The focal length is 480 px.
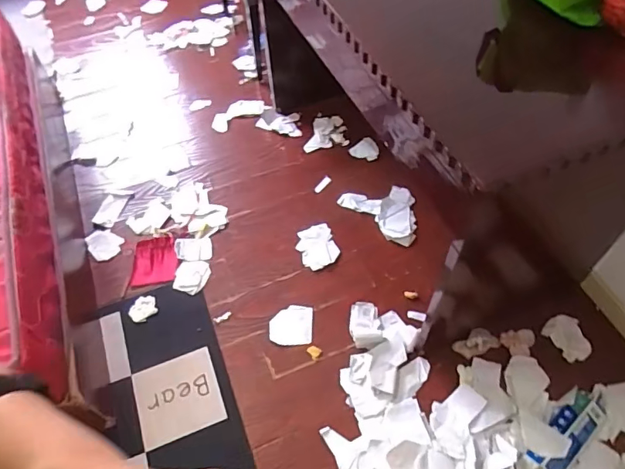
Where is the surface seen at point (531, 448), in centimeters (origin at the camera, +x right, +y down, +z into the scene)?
(53.0, 51.6, 114.6)

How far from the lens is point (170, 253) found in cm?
151.3

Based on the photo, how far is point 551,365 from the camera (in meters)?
1.277

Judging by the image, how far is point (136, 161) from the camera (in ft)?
5.775

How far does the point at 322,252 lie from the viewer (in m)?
1.508

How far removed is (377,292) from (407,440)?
1.372ft

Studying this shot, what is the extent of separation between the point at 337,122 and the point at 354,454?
115.5cm

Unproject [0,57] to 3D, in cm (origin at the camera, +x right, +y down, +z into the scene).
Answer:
(-97.8, -55.4, 152.9)

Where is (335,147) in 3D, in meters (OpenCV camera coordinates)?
(0.087, -0.321, 1.786)

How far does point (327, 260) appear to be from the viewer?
1.498 meters

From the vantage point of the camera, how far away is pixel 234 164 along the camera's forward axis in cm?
175.0

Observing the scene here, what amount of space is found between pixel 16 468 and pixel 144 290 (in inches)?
50.39

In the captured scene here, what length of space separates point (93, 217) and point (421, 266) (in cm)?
107.9

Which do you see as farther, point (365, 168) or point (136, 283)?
point (365, 168)

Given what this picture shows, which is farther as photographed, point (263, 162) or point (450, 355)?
point (263, 162)

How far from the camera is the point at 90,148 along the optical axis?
1.775m

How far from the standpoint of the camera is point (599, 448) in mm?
1149

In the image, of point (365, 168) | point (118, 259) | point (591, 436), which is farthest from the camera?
point (365, 168)

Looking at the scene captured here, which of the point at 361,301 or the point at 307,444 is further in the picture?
the point at 361,301

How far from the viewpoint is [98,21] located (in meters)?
2.172

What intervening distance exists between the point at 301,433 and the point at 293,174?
0.884m

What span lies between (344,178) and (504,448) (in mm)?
963

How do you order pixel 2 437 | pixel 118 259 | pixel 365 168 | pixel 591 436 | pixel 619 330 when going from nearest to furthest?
pixel 2 437 < pixel 591 436 < pixel 619 330 < pixel 118 259 < pixel 365 168
